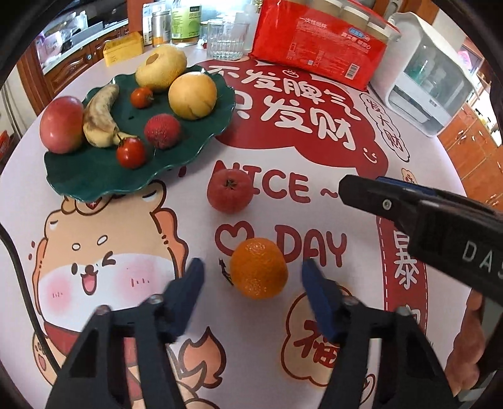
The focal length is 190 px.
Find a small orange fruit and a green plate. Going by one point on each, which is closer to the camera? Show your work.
Small orange fruit: pixel (259, 271), depth: about 10.7 cm
Green plate: pixel (88, 173), depth: about 13.6 cm
Comparison: 10.7 < 13.6
Closer: small orange fruit
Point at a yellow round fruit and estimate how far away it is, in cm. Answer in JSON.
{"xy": [192, 92], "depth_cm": 15.5}
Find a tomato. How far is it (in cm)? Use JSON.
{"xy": [142, 97], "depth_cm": 16.9}
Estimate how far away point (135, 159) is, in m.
0.139
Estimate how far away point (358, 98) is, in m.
0.319
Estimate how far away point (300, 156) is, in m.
0.197
